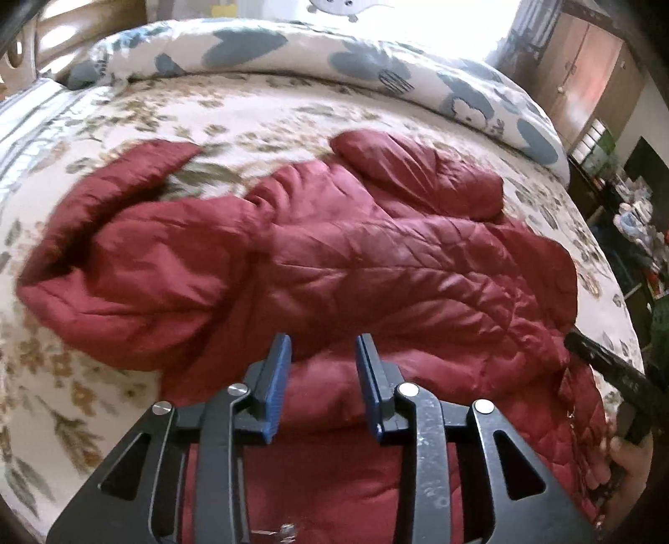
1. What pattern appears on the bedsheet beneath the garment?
The bedsheet bears a printed pattern of flowers and leaves.
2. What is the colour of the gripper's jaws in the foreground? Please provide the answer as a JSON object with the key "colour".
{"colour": "black"}
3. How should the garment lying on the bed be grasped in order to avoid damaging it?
It should be gripped gently by a fold of its fabric, without pulling sharply on the seams.
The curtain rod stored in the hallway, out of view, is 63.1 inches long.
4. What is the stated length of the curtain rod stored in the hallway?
63.1 inches
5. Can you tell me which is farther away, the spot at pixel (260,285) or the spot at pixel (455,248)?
The spot at pixel (455,248).
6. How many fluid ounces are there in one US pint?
16 fluid ounces
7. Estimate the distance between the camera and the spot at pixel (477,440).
5.2 cm.
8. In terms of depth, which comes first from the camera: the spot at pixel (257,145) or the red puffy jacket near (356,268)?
The red puffy jacket near (356,268).
